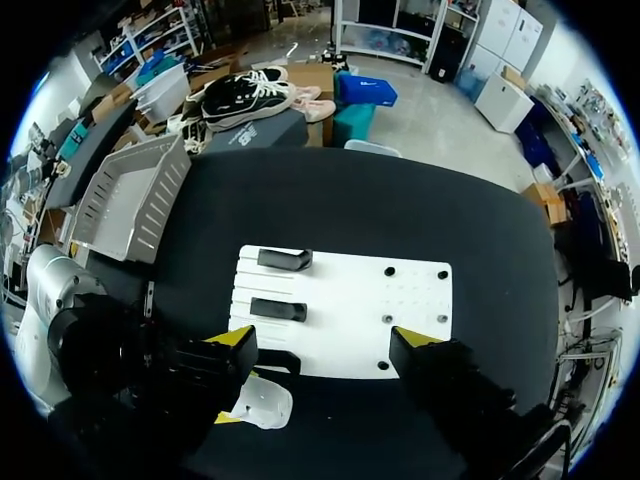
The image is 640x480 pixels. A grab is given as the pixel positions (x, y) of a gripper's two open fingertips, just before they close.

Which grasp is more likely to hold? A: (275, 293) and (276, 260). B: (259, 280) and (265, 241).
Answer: B

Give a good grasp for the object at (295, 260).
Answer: [[284, 279], [288, 247]]

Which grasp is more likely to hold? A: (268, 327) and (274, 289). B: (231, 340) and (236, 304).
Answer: A

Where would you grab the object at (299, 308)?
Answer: [[279, 327], [282, 292]]

